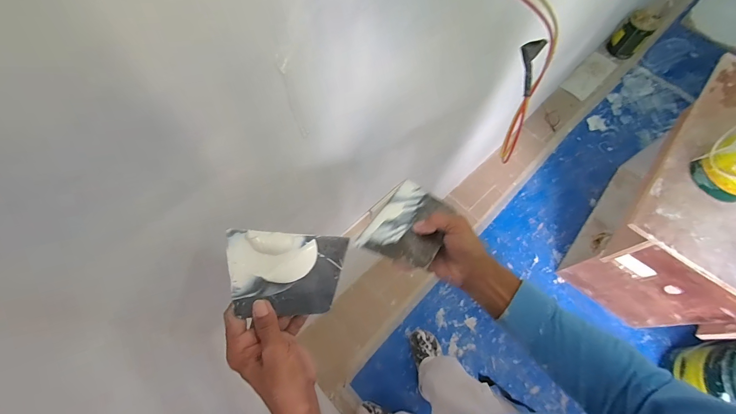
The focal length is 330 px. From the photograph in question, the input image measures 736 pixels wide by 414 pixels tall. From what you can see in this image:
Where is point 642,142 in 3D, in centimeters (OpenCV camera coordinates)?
(155.6, -36.5, 185.6)

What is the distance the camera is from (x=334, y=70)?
375 millimetres

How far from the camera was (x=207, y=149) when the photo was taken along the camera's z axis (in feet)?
1.07

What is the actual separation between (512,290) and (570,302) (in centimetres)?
133.7

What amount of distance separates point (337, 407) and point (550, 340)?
3.792 ft

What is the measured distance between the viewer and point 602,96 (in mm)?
1985

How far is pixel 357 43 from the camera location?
37.3 centimetres

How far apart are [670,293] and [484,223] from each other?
71.9 cm

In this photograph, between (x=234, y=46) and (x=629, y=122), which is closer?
(x=234, y=46)

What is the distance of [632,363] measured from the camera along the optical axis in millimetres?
357

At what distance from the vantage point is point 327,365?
1.34m

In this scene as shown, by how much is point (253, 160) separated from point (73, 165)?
15.6 cm

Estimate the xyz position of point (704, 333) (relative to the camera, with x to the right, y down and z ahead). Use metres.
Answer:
(1.157, 0.434, 1.125)

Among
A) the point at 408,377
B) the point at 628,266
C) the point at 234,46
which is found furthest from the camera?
the point at 408,377

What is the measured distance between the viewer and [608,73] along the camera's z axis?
6.636 feet

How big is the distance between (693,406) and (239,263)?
1.444ft

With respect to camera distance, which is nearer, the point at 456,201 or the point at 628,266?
the point at 628,266

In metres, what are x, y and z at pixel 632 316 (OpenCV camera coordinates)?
(1.090, 0.452, 1.349)

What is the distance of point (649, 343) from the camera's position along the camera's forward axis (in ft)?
4.68

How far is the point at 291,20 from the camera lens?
11.38 inches

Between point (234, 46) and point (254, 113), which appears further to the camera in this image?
point (254, 113)

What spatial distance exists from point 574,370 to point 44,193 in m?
0.54

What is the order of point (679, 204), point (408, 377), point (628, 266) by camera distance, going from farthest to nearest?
1. point (408, 377)
2. point (628, 266)
3. point (679, 204)
